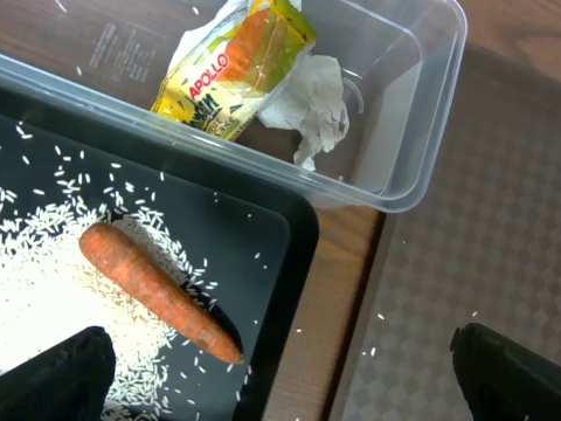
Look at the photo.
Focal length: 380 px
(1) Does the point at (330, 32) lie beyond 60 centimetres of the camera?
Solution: No
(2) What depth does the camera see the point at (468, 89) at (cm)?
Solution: Roughly 32.0 centimetres
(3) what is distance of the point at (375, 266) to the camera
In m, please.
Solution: Roughly 0.287 metres
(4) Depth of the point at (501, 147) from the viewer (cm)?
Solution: Roughly 32.0 centimetres
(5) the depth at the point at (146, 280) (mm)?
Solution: Roughly 231 millimetres
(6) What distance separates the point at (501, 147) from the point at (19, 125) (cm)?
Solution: Roughly 36.8 centimetres
